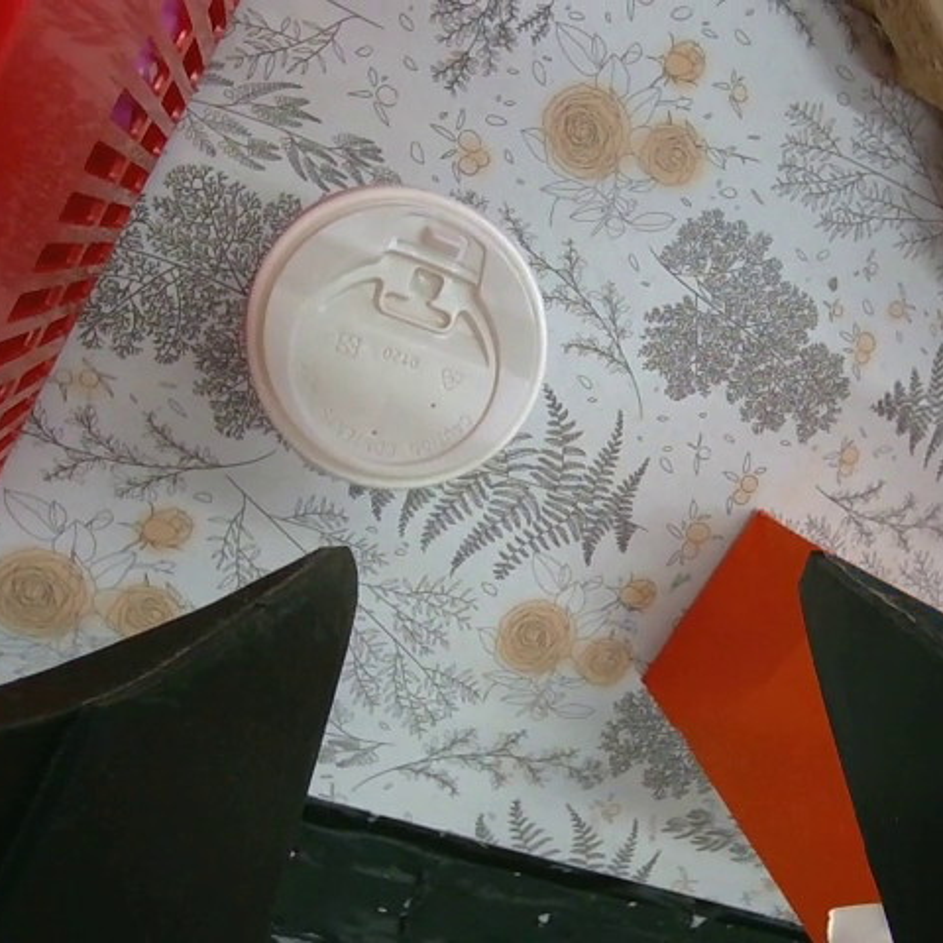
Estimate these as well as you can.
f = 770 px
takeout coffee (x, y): x=395, y=334
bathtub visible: No
